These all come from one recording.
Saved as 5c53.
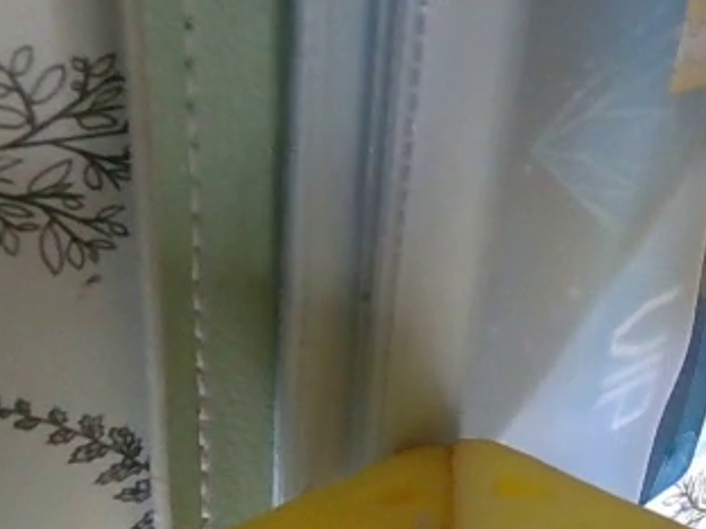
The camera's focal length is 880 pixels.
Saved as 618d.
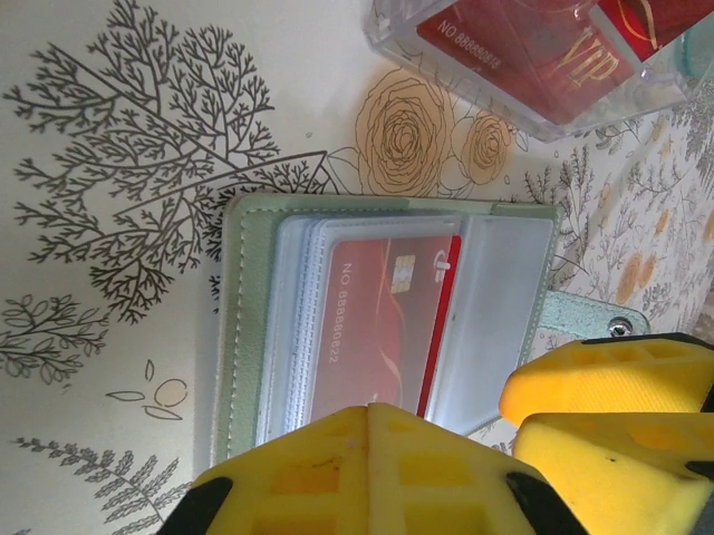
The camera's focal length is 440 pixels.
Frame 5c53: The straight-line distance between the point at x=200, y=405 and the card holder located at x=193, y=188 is 2.2 centimetres.
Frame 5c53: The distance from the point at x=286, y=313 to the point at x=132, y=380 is 1.5 centimetres.
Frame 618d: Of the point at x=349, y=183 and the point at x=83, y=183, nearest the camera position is the point at x=83, y=183.
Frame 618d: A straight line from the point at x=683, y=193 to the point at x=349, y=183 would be 34.4 centimetres long.
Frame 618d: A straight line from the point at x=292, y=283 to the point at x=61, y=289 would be 4.5 centimetres long.
